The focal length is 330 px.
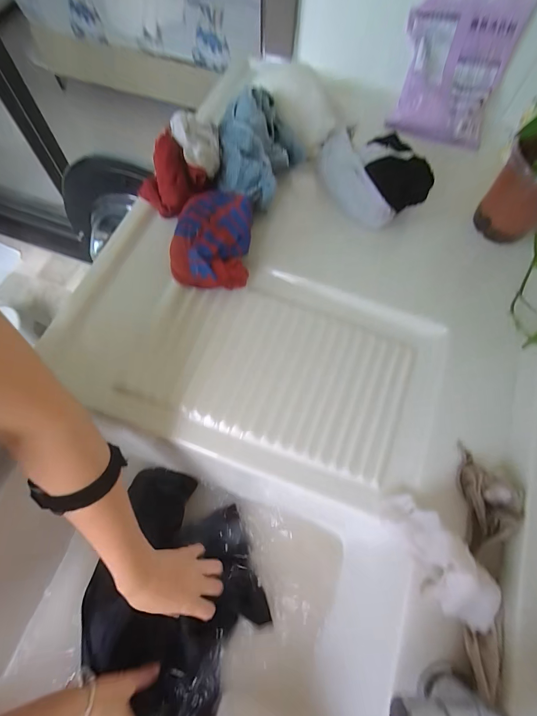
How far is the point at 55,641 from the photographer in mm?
390

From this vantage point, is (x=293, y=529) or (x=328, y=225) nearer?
(x=293, y=529)

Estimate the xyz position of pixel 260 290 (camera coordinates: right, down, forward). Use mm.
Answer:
(-9, -86, 462)

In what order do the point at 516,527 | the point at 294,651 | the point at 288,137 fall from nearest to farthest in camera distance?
1. the point at 516,527
2. the point at 294,651
3. the point at 288,137

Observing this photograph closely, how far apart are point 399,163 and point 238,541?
1.886 ft

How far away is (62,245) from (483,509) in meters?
1.952

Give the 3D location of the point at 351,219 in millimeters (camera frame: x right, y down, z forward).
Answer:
(134, -213, 555)

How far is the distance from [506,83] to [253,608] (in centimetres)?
92.0

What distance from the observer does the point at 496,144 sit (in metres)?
0.644

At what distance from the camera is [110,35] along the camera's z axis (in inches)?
85.36

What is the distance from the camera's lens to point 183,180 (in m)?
0.473

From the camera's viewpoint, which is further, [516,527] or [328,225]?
[328,225]

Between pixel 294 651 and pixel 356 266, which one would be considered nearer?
pixel 294 651

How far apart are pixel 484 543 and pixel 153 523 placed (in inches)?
15.77

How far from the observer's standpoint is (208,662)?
0.382m

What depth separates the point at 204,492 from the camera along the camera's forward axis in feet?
1.555

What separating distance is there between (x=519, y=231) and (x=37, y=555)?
82.5 cm

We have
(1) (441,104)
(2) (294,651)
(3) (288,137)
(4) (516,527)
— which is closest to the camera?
(4) (516,527)

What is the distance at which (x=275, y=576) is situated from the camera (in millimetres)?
428

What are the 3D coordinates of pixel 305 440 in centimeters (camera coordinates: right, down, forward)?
(4.4, 9.9, 38.2)

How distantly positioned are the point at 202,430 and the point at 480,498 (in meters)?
0.308

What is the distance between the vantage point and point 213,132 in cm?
50.1

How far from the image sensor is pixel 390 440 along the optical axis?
15.55 inches
